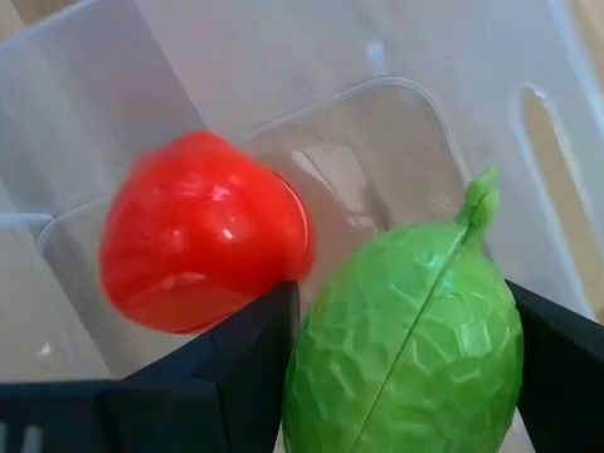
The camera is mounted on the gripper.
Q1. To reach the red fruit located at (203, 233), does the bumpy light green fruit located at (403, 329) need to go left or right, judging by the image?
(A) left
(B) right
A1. (A)

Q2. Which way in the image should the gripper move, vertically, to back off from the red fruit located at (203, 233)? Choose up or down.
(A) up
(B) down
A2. (B)

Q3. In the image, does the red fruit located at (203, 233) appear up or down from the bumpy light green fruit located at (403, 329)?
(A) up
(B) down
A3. (A)

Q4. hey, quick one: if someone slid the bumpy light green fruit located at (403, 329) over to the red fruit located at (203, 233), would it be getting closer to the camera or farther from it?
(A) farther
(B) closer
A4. (A)

